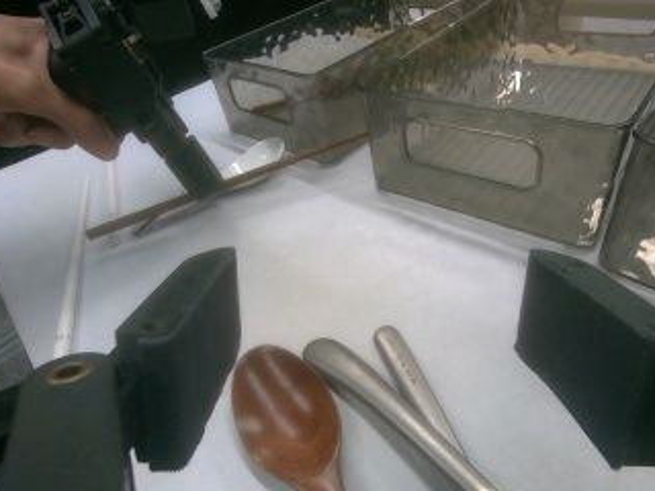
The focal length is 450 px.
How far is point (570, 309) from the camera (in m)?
0.08
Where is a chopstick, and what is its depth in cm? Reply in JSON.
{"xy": [246, 176], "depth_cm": 33.9}
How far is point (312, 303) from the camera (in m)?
0.25
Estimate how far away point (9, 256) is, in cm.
33.8
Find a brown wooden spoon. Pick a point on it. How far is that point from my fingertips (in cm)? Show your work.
Where the fingertips would meet: pixel (374, 271), depth ~ 11.2 cm
Brown wooden spoon: pixel (285, 416), depth ~ 18.1 cm
Ahead = object depth - fingertip depth = 18.1 - 11.2 = 6.9 cm
Right of the fingertips ~ -3.1 cm
Down from the fingertips ~ 6.3 cm
Total distance = sqrt(ahead**2 + right**2 + down**2) = sqrt(6.9**2 + (-3.1)**2 + 6.3**2) = 9.8 cm
